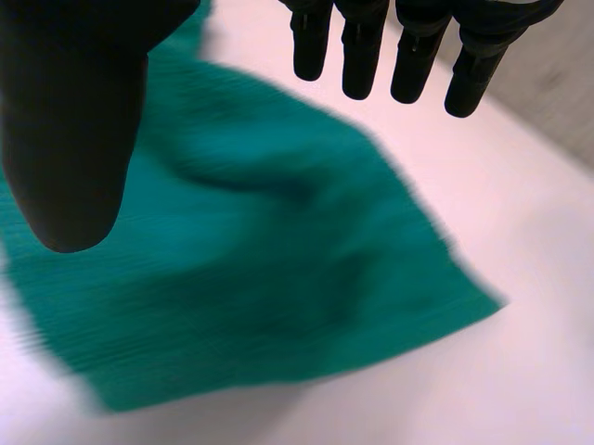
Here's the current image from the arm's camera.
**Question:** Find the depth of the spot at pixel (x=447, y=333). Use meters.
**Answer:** 0.243 m from the camera.

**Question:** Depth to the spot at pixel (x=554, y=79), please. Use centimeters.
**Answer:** Its depth is about 55.5 cm.

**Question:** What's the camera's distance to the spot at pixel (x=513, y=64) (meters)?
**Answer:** Roughly 0.584 m from the viewpoint.

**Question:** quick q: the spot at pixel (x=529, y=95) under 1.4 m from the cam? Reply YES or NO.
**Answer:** YES.

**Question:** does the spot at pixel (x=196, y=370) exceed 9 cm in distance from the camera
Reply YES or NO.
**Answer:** YES.

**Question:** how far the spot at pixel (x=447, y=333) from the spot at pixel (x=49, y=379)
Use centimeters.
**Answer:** Straight line: 23.0 cm.

